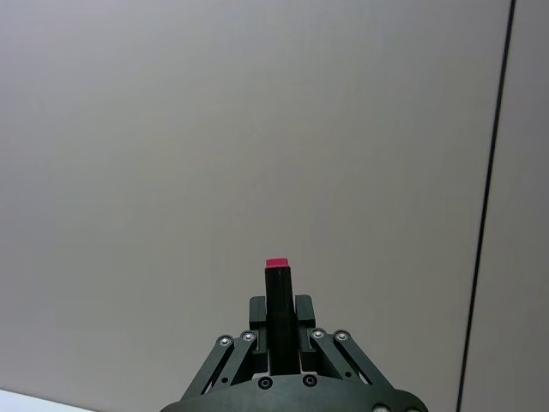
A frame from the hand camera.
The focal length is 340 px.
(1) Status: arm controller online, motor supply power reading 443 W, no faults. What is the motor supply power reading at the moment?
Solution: 443 W
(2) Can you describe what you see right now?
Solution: A dark gripper is in front of a plain, pale greyish surface with a thin dark line running down its right side.
(3) Are the camera and point <27, 78> more than 88 cm apart?
Solution: no
(4) So how far away from us is the spot seen at <275, 293> in this picture? Report lengths in cm. Digits only.
Solution: 15.1
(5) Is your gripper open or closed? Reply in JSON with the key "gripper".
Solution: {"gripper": "closed"}
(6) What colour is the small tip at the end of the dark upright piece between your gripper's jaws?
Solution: Pinkish red
